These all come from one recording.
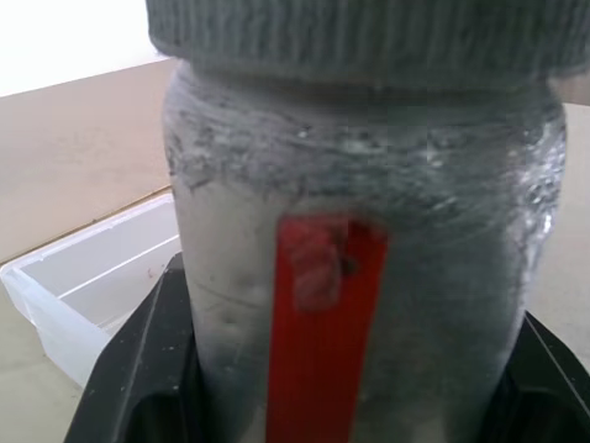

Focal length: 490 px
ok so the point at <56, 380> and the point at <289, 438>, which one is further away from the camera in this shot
the point at <56, 380>

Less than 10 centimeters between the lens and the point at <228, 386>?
yes

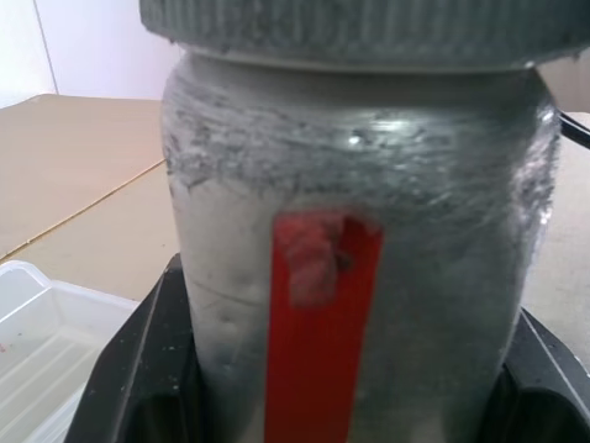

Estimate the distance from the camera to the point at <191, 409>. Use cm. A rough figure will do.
approximately 6 centimeters

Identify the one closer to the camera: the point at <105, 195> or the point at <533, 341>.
the point at <533, 341>

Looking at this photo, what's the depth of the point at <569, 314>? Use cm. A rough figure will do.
approximately 25 centimeters

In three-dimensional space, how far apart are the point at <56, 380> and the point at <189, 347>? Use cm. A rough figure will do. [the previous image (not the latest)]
approximately 16 centimeters

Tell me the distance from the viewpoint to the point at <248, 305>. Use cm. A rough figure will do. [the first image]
approximately 6 centimeters

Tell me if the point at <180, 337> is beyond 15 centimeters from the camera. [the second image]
no

